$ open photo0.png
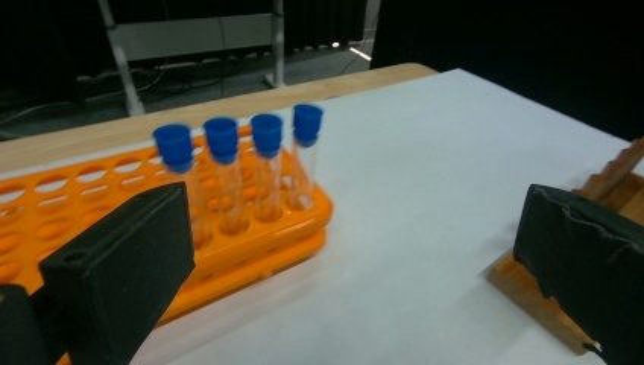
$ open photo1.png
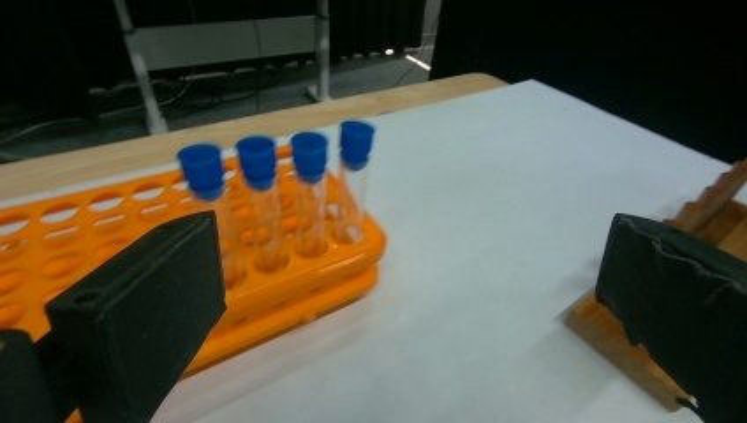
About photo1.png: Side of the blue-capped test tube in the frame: left.
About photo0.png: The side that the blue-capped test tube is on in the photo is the left.
